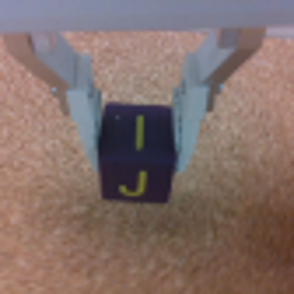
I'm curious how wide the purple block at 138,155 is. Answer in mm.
35 mm
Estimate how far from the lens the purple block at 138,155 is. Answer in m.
0.175 m
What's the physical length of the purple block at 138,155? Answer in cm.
5.3 cm
